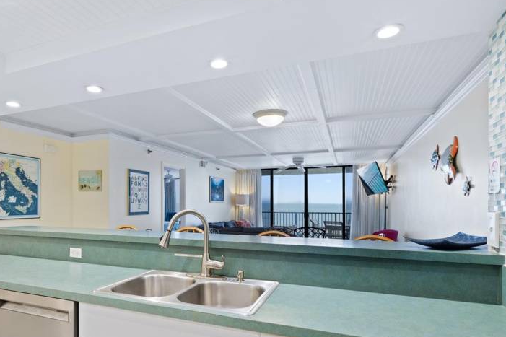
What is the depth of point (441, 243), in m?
1.52
